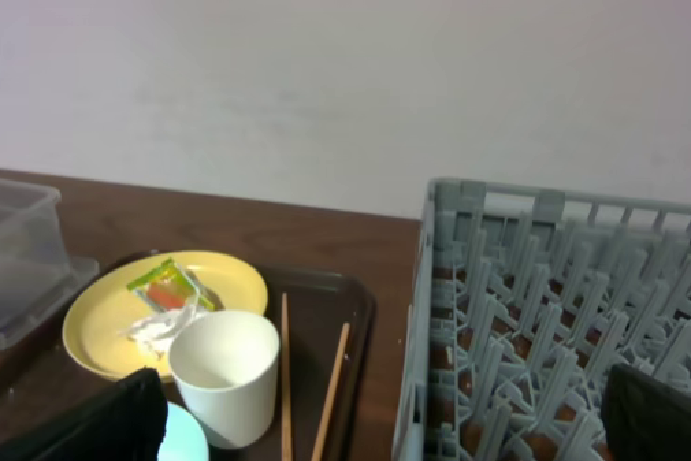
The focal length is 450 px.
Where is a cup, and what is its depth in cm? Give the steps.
Pixel: (225, 348)
Edges: (224, 311), (224, 448)
Size in the image = 448 - 311 = 137 px
Physical size ≈ 10.0 cm
Depth = focal length * physical size / size in the image = 450 * 10.0 / 137 = 32.8 cm
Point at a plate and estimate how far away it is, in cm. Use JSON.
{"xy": [107, 309], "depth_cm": 44.6}
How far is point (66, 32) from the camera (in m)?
0.587
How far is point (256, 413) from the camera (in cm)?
31.8
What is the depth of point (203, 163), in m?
0.660
